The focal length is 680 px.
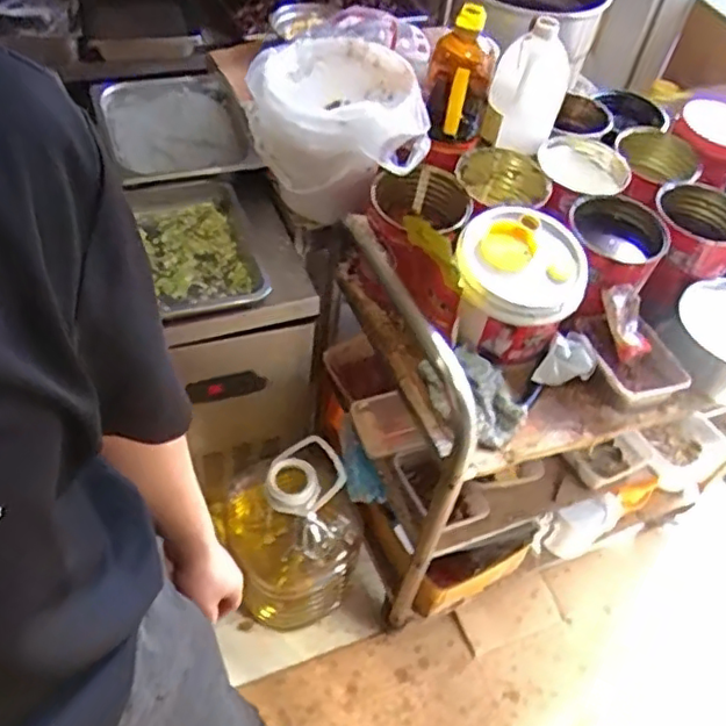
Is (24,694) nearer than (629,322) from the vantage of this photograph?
Yes

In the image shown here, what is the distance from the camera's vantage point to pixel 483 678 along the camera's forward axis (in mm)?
1626

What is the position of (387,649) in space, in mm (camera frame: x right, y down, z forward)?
(59, 696, 1643)

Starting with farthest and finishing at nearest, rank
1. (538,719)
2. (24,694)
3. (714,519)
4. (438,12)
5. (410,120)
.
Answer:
(438,12) > (714,519) > (538,719) > (410,120) > (24,694)

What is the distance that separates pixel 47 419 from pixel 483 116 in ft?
3.66

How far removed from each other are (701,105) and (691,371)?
1.808 ft

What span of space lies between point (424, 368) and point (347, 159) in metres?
0.35

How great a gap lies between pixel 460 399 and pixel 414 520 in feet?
1.47

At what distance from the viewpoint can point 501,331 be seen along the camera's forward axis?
1063 mm

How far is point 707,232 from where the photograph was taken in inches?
45.38

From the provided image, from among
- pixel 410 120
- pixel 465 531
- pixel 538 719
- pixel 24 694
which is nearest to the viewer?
pixel 24 694

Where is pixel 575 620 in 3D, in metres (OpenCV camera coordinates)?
(0.535, 0.649, 1.708)

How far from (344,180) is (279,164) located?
132mm

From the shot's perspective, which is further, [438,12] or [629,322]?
[438,12]

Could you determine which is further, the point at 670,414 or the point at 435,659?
the point at 435,659

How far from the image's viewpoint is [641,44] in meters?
2.55

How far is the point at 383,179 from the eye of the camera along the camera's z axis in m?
1.18

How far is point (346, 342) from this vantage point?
4.519ft

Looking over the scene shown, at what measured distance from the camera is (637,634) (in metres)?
1.70

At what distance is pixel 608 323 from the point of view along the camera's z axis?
1140 millimetres

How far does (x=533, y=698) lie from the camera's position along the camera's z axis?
5.249ft

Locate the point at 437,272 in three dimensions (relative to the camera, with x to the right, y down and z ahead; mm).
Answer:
(113, -137, 1032)

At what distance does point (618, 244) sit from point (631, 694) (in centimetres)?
110.3
